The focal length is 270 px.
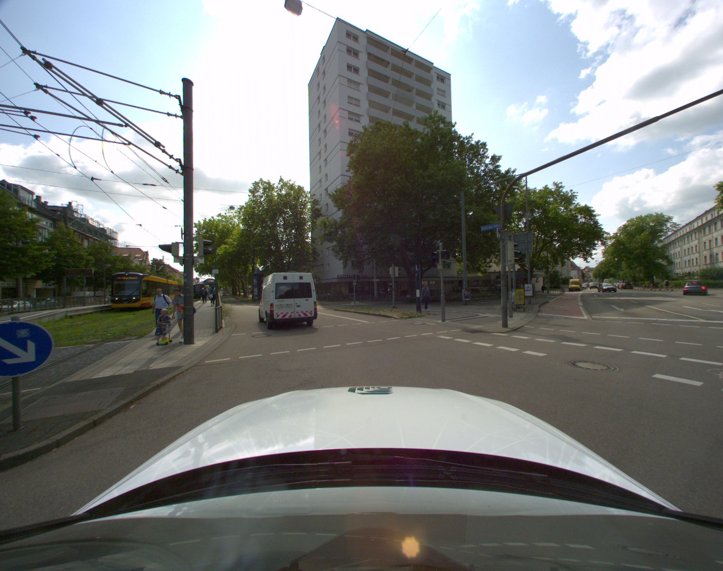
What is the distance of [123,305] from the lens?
23184mm

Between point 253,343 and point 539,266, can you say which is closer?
point 253,343

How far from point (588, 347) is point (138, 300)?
30.8 meters

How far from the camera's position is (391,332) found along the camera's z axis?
992 centimetres

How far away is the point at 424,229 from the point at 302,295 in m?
18.0

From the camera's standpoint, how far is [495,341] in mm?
7732

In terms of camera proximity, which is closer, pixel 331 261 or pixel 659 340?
pixel 659 340

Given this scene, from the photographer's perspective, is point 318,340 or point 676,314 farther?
point 676,314

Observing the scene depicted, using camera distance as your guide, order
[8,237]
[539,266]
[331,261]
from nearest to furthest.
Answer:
[8,237]
[539,266]
[331,261]

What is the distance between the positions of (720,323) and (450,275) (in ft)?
152

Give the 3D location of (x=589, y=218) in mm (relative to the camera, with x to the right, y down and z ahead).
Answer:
(30439, -8789, 36869)

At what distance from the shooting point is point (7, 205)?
2812 centimetres

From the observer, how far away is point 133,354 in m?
7.12

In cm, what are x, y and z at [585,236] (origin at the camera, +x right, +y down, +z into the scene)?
(2957, -632, 3662)

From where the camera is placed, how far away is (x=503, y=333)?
9096mm

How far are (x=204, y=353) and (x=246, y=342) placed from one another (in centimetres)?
150

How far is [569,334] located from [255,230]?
181 ft

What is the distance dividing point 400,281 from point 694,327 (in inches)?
1615

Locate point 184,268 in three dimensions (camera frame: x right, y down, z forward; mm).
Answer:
(-5458, -460, 8096)

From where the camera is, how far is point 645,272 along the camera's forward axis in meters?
63.2

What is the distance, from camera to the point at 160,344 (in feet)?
26.1

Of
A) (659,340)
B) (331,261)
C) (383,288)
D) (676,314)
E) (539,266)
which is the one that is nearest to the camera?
(659,340)

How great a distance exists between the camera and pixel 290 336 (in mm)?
9598
